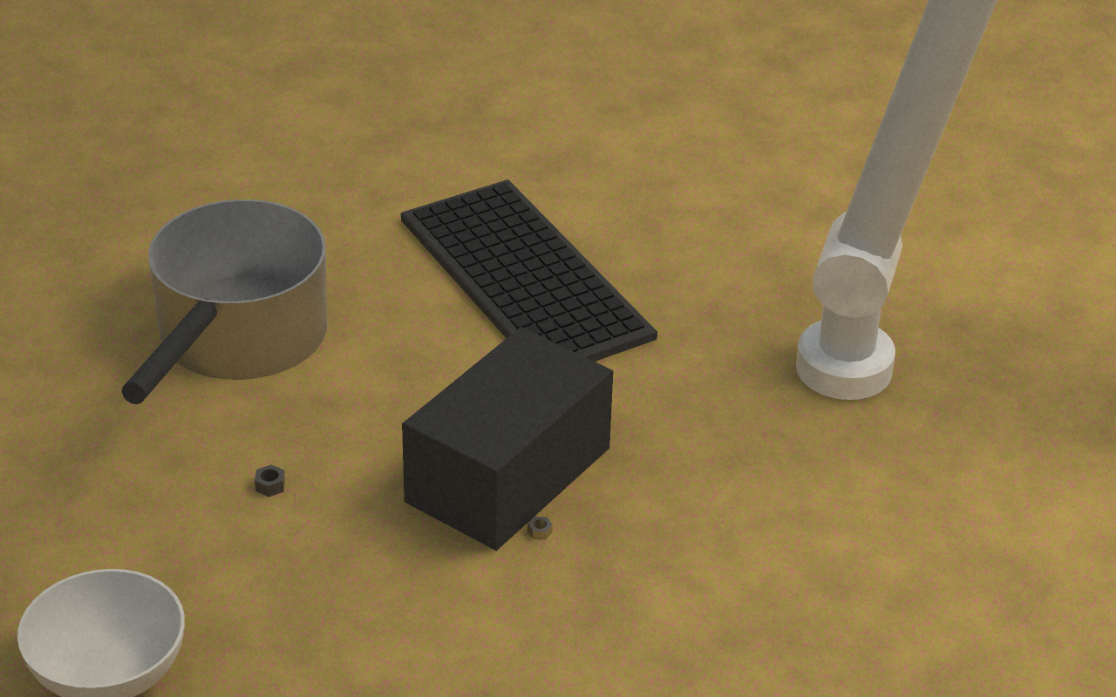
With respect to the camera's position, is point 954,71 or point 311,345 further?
point 311,345

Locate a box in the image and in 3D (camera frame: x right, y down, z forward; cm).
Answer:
(506, 437), at (-4.5, 7.8, 197.8)

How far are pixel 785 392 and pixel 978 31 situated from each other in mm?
428

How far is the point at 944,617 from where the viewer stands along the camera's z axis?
195.2 cm

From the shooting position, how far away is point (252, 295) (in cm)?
227.9

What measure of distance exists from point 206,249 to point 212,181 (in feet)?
0.62

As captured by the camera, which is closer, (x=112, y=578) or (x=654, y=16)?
(x=112, y=578)

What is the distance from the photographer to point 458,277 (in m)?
2.30

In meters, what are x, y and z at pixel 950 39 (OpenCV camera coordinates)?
(0.334, -0.263, 1.927)

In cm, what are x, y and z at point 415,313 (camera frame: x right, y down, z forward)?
(-14.3, -3.5, 226.9)

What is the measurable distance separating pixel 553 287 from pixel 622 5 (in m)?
0.60

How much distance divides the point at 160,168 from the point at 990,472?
959 mm

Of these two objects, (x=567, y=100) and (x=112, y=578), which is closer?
(x=112, y=578)

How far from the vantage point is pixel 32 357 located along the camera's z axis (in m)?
2.20

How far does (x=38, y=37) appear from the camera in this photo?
2667 mm

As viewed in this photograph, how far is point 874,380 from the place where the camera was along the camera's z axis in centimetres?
216.4

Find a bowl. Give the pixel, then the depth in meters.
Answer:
[102,633], 1.907 meters

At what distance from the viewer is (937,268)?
2346mm

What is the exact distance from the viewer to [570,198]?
95.73 inches
